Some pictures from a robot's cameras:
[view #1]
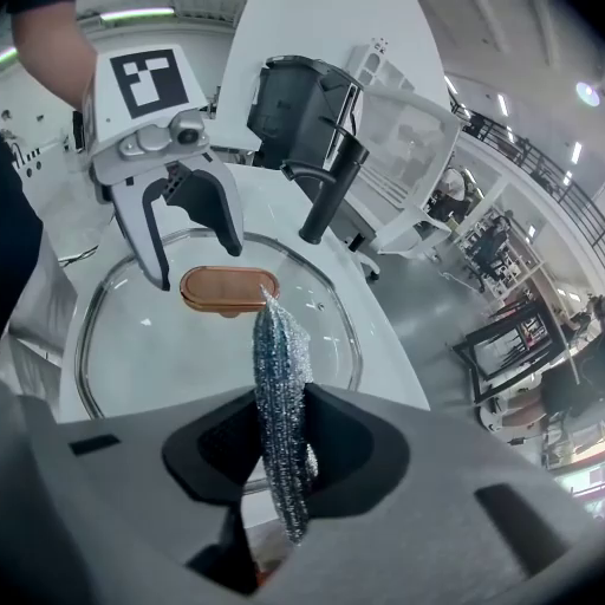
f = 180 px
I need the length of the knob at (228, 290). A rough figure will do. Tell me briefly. About 7 cm.
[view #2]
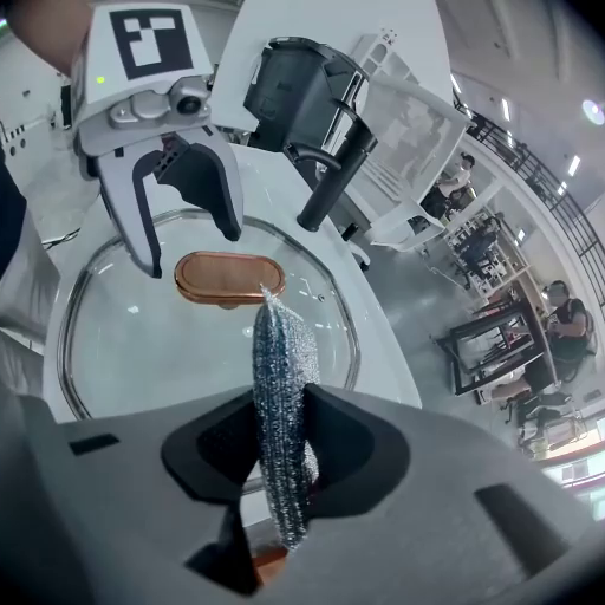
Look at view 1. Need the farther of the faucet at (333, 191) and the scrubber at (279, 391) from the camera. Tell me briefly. Probably the faucet.
